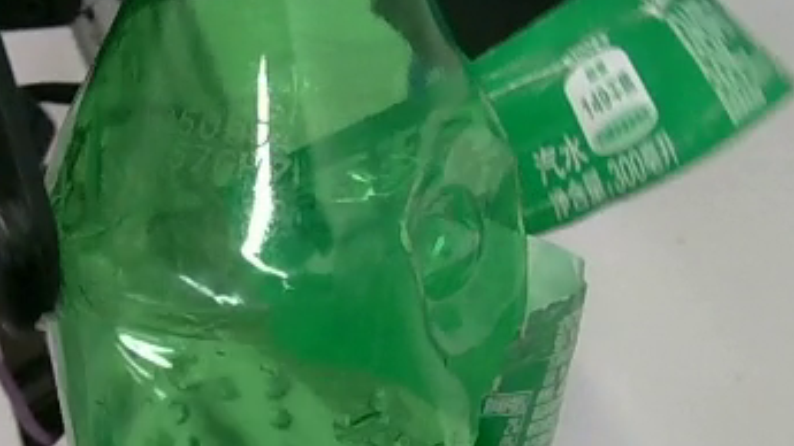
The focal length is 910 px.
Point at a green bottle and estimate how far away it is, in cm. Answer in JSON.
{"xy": [293, 249], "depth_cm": 8.6}
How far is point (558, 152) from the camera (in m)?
0.135
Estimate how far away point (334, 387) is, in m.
0.091
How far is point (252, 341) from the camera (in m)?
0.089
